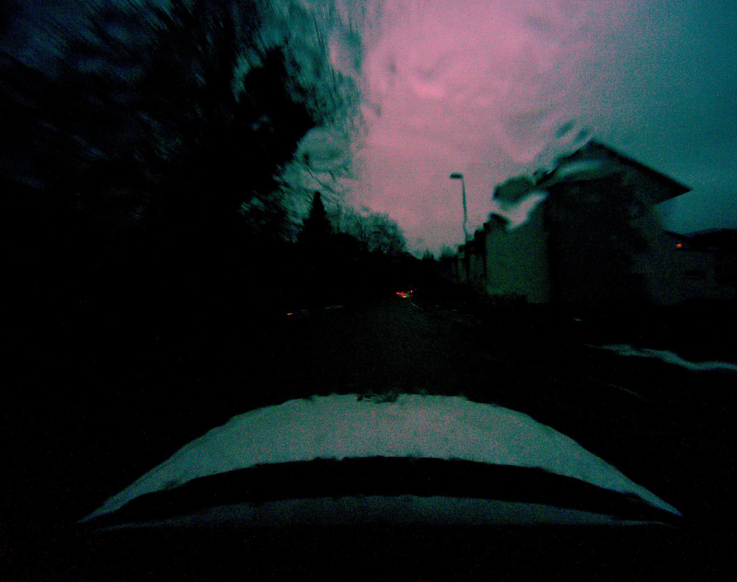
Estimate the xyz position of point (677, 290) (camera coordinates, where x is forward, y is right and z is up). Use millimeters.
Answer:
(16682, 18370, -45)

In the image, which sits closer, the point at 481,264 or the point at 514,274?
the point at 514,274

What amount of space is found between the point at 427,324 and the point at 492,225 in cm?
995

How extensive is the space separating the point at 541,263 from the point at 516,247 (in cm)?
187

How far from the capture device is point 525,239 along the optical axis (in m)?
18.1

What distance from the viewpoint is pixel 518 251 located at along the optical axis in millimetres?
18132

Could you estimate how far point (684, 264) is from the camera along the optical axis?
16658mm

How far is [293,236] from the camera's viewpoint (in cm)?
1448

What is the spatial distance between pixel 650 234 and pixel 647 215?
1138 mm

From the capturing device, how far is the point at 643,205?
17.1 metres

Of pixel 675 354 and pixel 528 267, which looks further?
pixel 528 267

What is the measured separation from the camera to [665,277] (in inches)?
660

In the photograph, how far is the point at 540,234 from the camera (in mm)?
18005

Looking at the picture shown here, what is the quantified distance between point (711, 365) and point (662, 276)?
1725 centimetres

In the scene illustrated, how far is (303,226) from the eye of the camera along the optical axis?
13528 millimetres

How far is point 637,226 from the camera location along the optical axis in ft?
56.3

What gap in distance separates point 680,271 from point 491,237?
11230 millimetres

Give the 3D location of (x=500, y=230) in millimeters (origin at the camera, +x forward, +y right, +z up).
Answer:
(18391, 8449, 3845)

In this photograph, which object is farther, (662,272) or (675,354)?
(662,272)

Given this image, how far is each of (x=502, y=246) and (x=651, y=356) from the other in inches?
549

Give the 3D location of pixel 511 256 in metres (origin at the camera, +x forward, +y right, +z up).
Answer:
(18.19, 9.12, 2.16)
